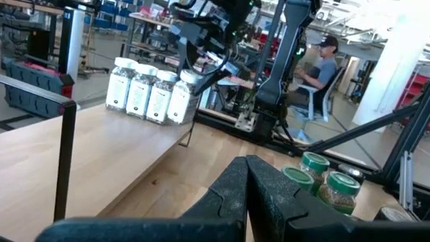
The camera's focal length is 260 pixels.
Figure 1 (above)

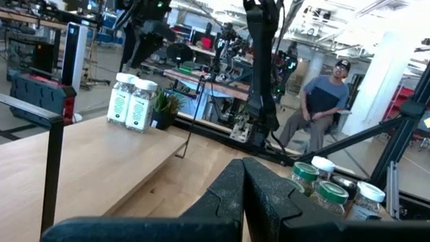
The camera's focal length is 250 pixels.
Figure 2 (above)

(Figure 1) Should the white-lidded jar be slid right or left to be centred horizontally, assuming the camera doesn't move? right
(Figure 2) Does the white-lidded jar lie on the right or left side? left
